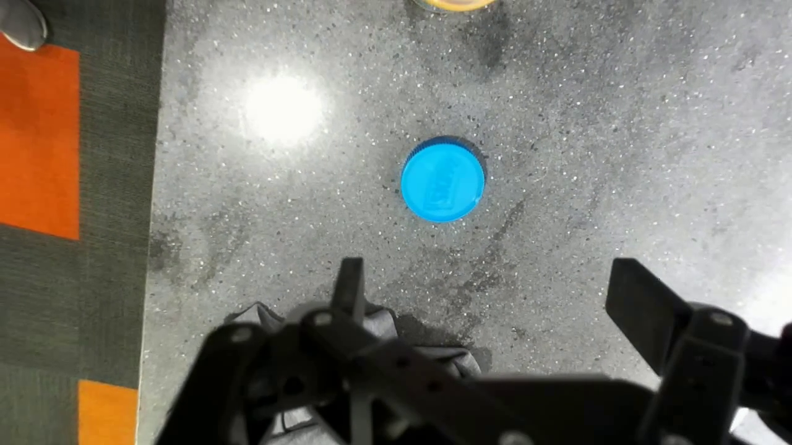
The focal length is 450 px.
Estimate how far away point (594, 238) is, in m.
0.43
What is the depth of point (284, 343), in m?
0.11
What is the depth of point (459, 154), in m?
0.38
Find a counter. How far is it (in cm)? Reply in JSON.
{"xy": [575, 161], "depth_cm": 40.0}
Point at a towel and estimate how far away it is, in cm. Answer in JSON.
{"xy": [380, 324], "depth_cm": 45.4}
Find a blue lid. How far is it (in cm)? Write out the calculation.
Pixel: (442, 182)
Endpoints: (400, 179), (485, 179)
Apparent size = 485 - 400 = 85 px
Actual size ≈ 7.3 cm
Depth = focal length * actual size / apparent size = 450 * 7.3 / 85 = 38.6 cm
